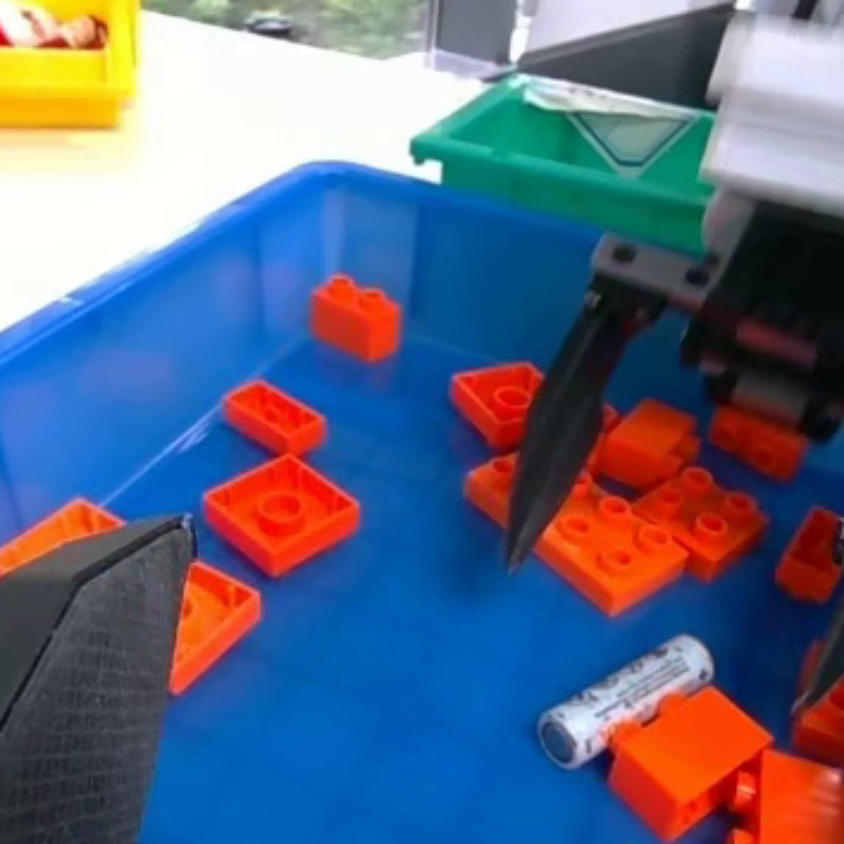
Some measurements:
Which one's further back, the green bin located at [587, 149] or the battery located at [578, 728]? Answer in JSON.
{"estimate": "green bin"}
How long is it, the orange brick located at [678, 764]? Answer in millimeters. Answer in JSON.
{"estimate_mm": 33}
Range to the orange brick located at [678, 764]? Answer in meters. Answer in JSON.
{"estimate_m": 0.199}
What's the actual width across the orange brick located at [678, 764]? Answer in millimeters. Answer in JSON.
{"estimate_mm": 22}
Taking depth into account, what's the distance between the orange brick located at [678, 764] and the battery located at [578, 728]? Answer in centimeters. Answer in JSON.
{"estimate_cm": 2.2}
